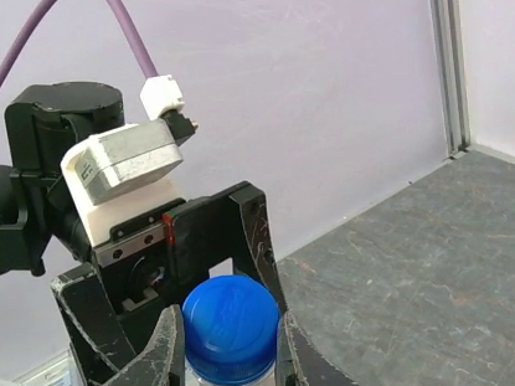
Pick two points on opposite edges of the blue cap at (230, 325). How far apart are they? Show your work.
Physical size ≈ 3.2 cm
Edges: (230, 276), (230, 385)
Size in pixels = 385 - 276 = 109 px
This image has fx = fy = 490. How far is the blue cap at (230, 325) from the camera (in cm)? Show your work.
Depth = focal length · physical size / size in pixels = 490 · 3.2 / 109 = 14.4 cm
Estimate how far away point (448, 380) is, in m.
0.540
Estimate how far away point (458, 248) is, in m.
0.688
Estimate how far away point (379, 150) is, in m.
0.877
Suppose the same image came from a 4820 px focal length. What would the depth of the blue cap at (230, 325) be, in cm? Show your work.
Depth = focal length · physical size / size in pixels = 4820 · 3.2 / 109 = 141.5 cm
